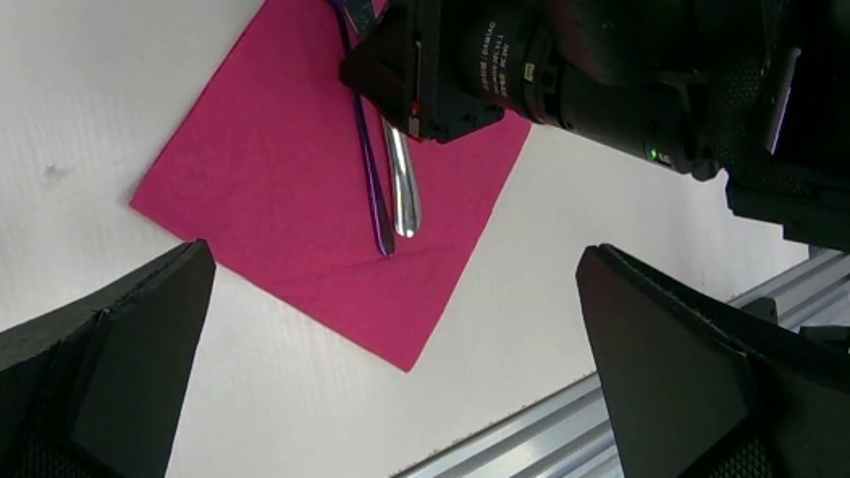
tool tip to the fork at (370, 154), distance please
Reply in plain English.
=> Close to 234 mm.
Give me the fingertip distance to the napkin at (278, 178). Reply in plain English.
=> Distance is 214 mm.
